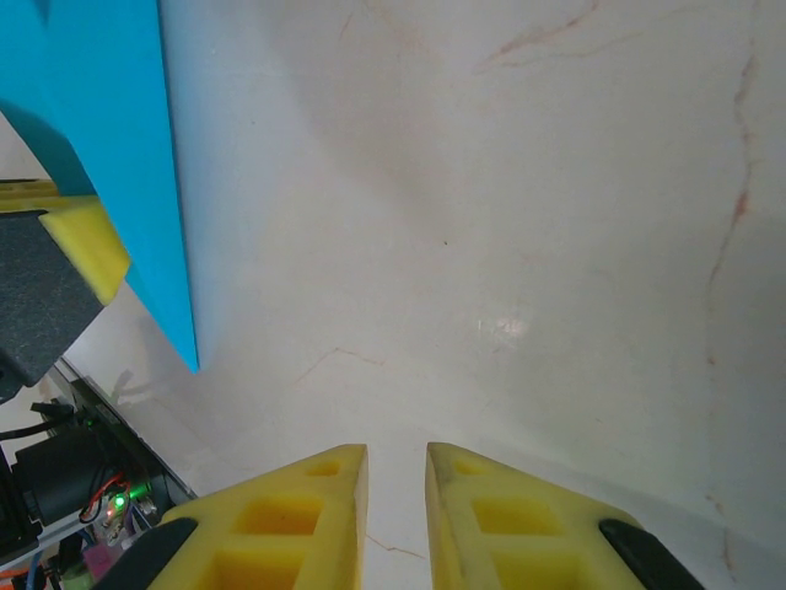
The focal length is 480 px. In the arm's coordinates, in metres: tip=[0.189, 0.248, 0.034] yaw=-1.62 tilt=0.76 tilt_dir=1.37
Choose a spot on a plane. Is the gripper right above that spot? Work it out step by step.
Plane: pixel (112, 122)
Where the gripper would land: (471, 414)
Error right in the image ~ -0.132 m
Error up in the image ~ 0.063 m
Image right, in the arm's axes = (cos(yaw), sin(yaw)) = (cos(-1.62), sin(-1.62)) = (-0.049, -0.999)
Image up, in the arm's axes = (-sin(yaw), cos(yaw)) = (0.999, -0.049)
Move = error right * image right + error up * image up = -0.132 * (-0.049, -0.999) + 0.063 * (0.999, -0.049) = (0.069, 0.129) m
Target = tip + move = (0.189, 0.248) + (0.069, 0.129) = (0.258, 0.377) m
Distance to move = sqrt(0.069**2 + 0.129**2) = 0.146 m
Lined up (within 0.02 m)? 0.146 >= 0.02, so no
